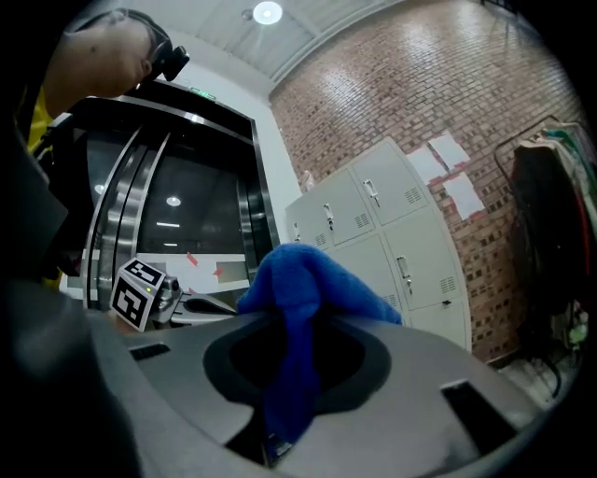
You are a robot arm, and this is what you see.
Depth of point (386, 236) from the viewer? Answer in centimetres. 63.5 centimetres
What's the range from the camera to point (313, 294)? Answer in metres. 0.091 metres
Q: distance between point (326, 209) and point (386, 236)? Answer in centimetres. 39.4 centimetres
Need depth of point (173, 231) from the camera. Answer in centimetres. 69.5 centimetres
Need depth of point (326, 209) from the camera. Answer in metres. 0.876 metres
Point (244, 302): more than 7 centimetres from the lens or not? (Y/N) Y
